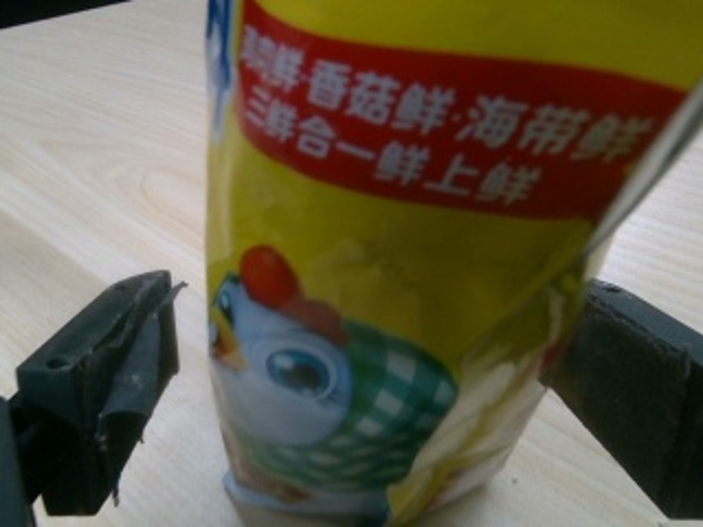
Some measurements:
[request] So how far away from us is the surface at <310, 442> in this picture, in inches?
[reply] 3.1 inches
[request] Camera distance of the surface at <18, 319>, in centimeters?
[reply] 17.6 centimeters
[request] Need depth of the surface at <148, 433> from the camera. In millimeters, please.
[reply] 140 millimeters
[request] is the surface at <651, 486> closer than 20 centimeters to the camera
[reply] yep
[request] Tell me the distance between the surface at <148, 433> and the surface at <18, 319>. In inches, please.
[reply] 3.3 inches
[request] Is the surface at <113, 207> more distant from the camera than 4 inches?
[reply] yep
